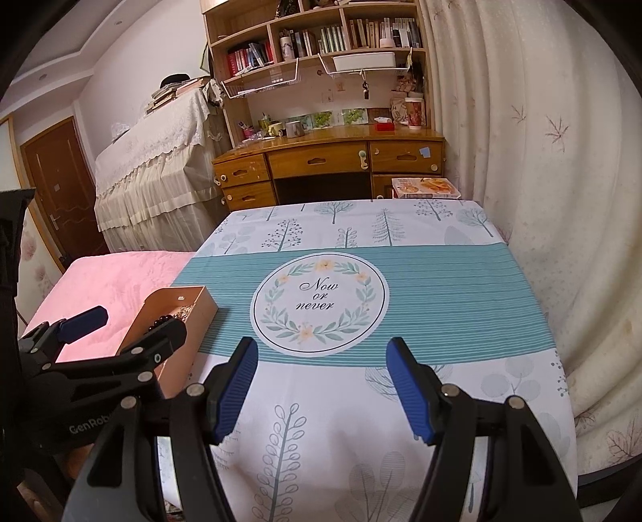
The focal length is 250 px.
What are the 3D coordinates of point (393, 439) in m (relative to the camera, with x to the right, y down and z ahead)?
(0.068, 0.156, 0.190)

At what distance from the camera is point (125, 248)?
1.608 meters

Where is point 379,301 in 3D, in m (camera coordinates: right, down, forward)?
(0.079, 0.033, 0.328)

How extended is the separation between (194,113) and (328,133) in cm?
80.1

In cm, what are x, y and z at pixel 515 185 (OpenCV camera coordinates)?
(46.0, -21.8, 42.0)

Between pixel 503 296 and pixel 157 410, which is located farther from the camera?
pixel 503 296

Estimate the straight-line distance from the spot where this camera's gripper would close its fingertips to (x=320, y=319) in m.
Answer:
0.195

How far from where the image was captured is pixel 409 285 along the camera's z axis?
1.117ft

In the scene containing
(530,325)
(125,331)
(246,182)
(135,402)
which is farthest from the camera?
(246,182)

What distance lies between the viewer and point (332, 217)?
526 millimetres

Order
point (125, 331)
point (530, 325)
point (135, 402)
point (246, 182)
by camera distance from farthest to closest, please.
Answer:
point (246, 182) > point (125, 331) > point (530, 325) > point (135, 402)

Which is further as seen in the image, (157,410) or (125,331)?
(125,331)

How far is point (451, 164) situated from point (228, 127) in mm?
1265

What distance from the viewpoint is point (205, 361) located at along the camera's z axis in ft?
0.963

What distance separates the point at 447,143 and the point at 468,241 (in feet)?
2.521

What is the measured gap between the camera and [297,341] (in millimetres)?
301

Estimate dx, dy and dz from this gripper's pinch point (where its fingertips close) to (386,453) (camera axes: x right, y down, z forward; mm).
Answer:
(60, 130, 52)

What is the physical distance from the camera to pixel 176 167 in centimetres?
112.6

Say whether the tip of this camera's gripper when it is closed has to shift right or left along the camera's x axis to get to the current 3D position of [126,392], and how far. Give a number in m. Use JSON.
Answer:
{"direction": "left", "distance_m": 0.079}

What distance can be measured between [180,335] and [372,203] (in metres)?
0.513

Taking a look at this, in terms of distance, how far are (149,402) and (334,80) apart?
167.5 centimetres

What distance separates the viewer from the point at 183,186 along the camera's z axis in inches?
46.12

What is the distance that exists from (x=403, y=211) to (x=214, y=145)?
127.9 cm

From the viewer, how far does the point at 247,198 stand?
1.266m

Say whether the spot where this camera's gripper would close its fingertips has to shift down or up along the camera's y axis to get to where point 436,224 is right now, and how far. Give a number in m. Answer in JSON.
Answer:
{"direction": "up", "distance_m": 0.142}

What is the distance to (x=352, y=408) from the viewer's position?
0.225 meters

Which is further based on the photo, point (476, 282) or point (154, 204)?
point (154, 204)
